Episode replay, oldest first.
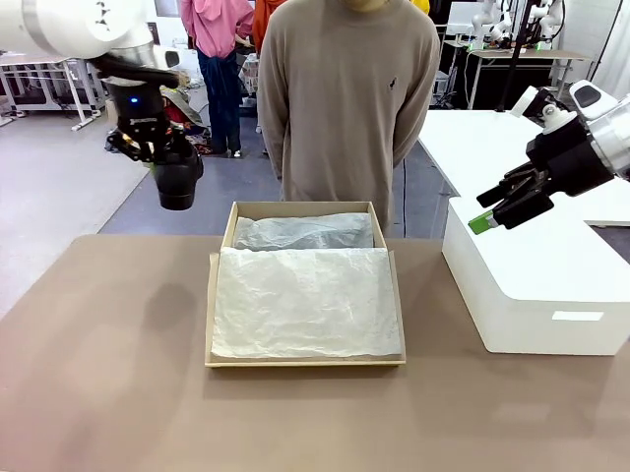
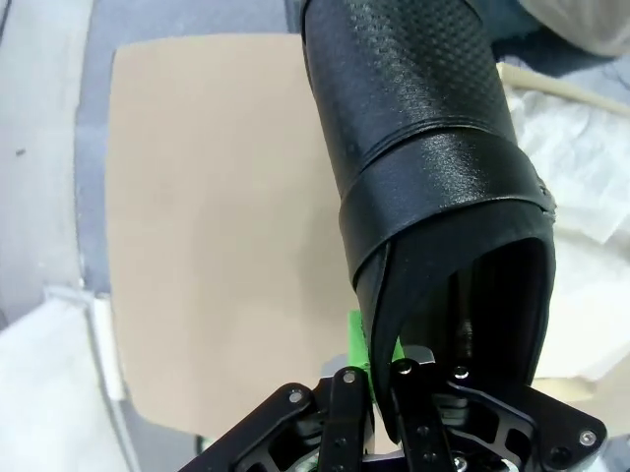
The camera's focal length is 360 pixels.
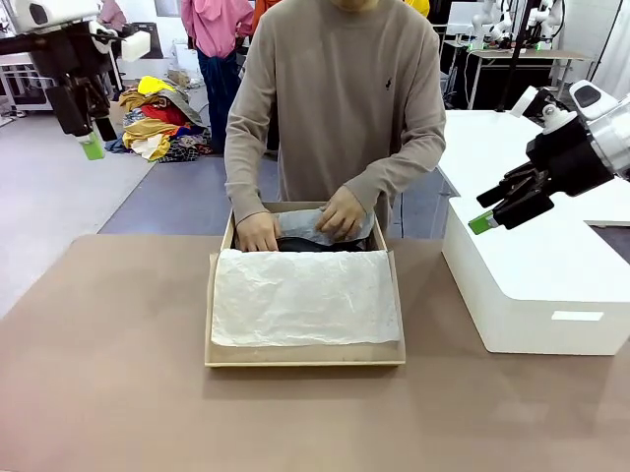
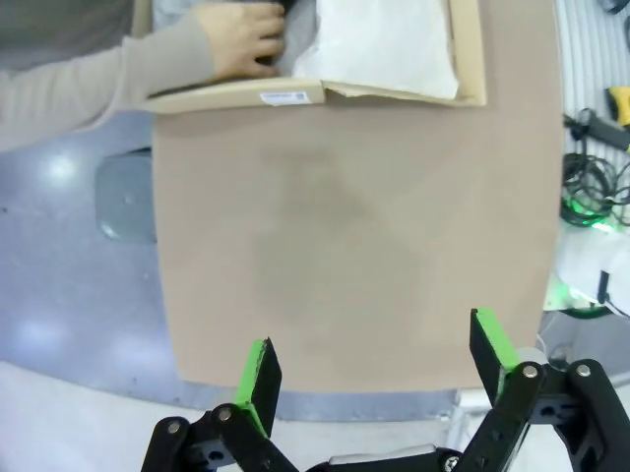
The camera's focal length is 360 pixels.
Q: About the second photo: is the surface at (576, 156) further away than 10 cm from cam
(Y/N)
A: Y
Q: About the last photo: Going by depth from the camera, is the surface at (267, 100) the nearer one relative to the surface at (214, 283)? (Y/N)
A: Y
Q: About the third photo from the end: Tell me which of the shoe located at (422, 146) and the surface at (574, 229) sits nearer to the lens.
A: the shoe located at (422, 146)
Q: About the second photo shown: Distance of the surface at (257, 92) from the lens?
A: 37.2 cm
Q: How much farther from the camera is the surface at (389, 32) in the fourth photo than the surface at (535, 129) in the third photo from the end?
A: 5.3 cm
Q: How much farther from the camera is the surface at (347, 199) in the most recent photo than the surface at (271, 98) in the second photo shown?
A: 9.6 cm
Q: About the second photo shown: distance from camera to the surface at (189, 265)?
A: 43.9 cm
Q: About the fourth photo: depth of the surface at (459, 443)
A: 155.0 cm
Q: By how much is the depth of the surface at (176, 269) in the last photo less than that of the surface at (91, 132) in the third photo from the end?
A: 81.8 cm
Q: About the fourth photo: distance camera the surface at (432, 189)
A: 46.2 cm
